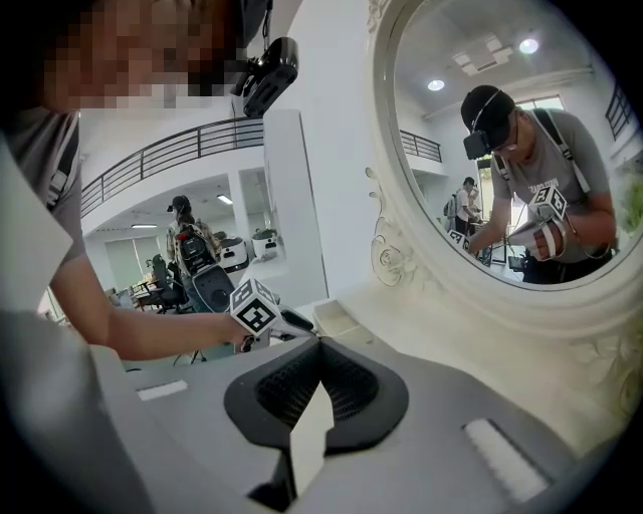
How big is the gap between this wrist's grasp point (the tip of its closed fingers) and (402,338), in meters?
0.23

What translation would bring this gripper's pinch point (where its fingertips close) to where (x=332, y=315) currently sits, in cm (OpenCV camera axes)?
(3.6, 11.5, 32.6)

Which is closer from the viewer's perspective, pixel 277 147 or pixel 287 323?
pixel 287 323

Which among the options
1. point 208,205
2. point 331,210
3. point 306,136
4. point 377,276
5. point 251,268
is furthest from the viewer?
point 208,205

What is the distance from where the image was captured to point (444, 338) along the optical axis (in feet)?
0.68

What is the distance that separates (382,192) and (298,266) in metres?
0.83

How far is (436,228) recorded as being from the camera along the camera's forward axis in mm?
257

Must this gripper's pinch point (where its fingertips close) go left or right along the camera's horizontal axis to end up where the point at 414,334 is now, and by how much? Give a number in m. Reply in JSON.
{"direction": "right", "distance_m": 0.179}

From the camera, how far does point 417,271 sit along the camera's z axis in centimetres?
29.4

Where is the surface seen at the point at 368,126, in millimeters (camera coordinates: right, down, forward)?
(113, -323, 295)

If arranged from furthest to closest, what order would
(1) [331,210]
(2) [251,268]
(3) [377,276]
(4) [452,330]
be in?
(2) [251,268], (1) [331,210], (3) [377,276], (4) [452,330]

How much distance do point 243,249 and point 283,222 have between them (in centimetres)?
162.0

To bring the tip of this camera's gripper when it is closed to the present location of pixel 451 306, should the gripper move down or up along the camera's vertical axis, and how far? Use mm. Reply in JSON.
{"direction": "down", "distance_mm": 34}

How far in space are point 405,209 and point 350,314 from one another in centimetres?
28.9

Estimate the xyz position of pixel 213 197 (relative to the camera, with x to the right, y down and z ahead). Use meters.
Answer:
(-2.983, -1.697, 3.497)

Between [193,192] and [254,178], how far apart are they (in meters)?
1.55

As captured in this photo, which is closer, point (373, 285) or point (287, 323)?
point (287, 323)

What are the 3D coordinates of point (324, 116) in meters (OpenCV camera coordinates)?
(0.008, -0.632, 0.531)

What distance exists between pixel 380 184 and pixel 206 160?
369.1cm

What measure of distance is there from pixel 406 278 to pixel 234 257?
7.948ft

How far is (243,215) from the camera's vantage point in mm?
2722

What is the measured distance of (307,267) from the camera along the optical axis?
3.578 ft

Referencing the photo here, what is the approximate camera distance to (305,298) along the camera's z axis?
1.14 metres

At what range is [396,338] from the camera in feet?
0.81

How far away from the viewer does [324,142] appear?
604 mm

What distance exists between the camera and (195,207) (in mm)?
3537

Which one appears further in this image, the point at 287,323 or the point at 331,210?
the point at 331,210
